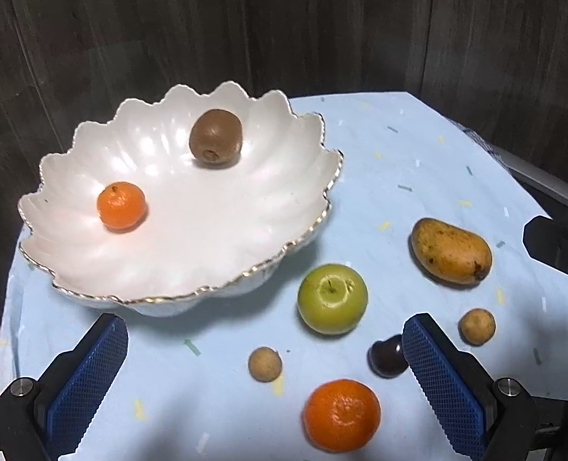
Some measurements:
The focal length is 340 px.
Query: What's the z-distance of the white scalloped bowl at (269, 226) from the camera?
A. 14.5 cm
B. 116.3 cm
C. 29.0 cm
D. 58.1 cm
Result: C. 29.0 cm
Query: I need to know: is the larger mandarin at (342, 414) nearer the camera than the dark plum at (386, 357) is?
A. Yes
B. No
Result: A. Yes
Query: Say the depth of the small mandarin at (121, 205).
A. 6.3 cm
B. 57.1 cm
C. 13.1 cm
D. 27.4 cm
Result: D. 27.4 cm
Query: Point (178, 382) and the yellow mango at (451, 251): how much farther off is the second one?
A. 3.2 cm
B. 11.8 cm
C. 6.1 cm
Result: A. 3.2 cm
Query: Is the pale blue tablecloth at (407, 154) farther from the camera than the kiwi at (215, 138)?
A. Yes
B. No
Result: A. Yes
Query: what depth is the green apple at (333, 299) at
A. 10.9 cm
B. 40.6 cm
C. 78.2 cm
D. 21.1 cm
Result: D. 21.1 cm
